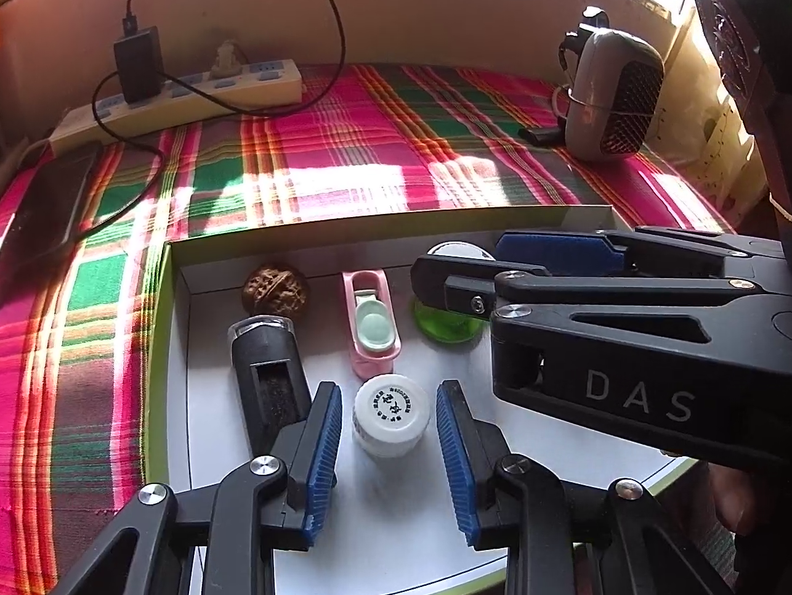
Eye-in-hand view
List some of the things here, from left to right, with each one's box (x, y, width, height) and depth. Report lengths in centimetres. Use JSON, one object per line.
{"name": "white power strip", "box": [50, 60, 252, 95], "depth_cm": 29.1}
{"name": "black power adapter", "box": [114, 18, 50, 86], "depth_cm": 23.2}
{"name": "black plastic device", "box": [228, 315, 82, 141], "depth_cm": 12.3}
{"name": "white bottle cap", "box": [353, 374, 79, 84], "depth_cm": 12.5}
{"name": "gray portable speaker", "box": [562, 23, 103, 139], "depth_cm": 24.4}

